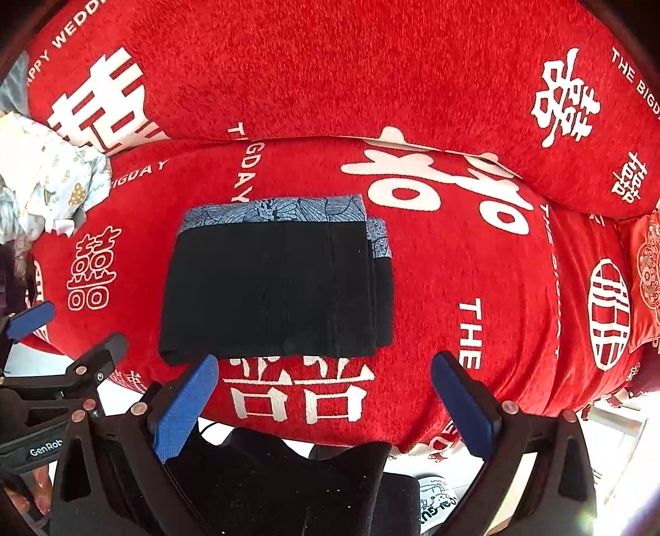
### Find the depth of the surface at 538,325. Give it in cm. Round it. Write numbers in words.
Thirty-one centimetres.

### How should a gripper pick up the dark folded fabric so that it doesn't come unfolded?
Grip all its layers together

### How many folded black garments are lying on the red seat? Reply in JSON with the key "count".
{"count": 1}

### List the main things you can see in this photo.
Red patterned sofa, folded dark fabric, robot grippers, pale printed cloth

